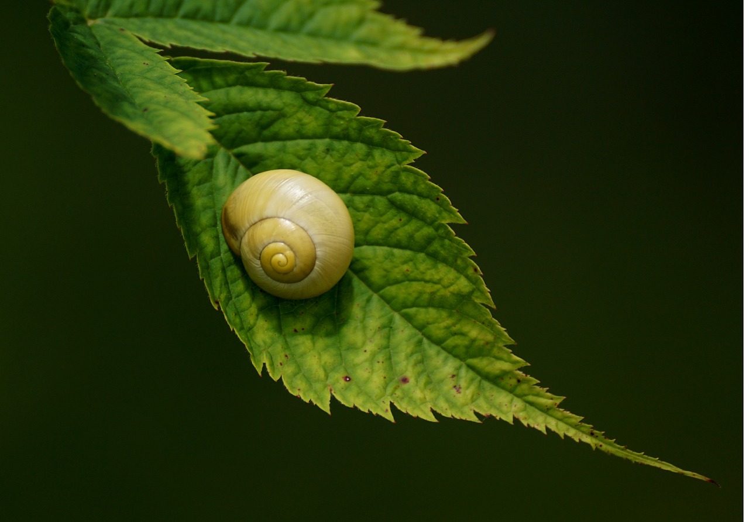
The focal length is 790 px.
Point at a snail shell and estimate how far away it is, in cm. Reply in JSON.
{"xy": [290, 232], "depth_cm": 12.4}
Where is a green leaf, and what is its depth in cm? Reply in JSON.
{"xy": [387, 279], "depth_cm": 11.7}
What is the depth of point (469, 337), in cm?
11.3
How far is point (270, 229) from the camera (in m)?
0.12
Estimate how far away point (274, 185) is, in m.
0.12
